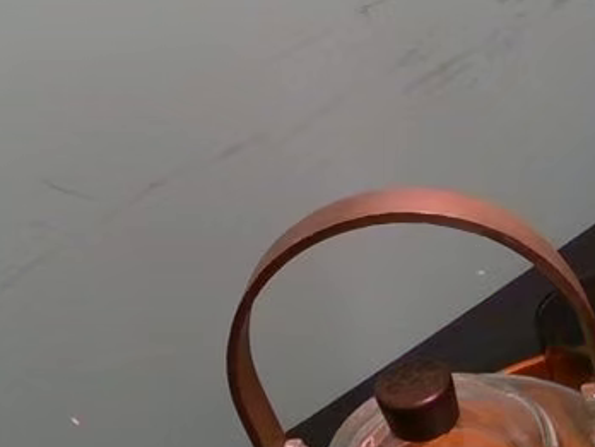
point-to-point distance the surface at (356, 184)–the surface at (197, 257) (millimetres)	123
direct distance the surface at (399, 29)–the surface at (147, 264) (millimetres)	232
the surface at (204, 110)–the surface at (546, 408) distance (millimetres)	274
